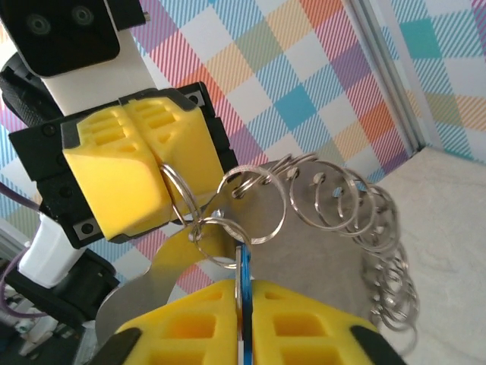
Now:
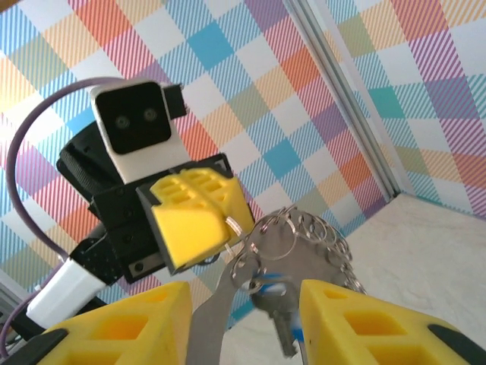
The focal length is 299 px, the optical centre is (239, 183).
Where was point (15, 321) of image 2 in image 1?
[8, 278]
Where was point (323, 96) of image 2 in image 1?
[345, 33]
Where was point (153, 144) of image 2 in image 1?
moved
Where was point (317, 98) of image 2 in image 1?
[338, 36]
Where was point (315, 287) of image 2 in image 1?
on the gripper
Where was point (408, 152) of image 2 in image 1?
[440, 99]
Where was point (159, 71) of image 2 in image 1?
[156, 4]
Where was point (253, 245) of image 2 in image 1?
moved
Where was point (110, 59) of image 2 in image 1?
out of view
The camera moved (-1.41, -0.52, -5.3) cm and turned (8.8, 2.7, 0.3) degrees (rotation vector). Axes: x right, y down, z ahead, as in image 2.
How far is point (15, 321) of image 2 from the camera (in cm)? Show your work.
In image 1: (8, 278)
Lens distortion: small
With the camera's turn undone = (8, 278) rotated by (-8.8, -2.7, -0.3) degrees = (-31, 338)
Shift in x = -31 − 15 = -46 px
Pixels from centre = -31 − 239 = -270 px
Depth = (focal length × move right − pixels from centre × move ahead) ÷ shift = (299 × (-1.41) − (-270) × (-5.3)) ÷ (-46) = (-421.59 − 1431) ÷ (-46) = -1852.59 ÷ (-46) = 40.3 cm
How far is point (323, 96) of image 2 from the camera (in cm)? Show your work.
In image 1: (345, 33)
Lens distortion: small
With the camera's turn undone = (345, 33) rotated by (-8.8, -2.7, -0.3) degrees = (323, 88)
Shift in y = 88 − 96 = -8 px, too small to triangulate
Depth by eye ≈ 83.5 cm
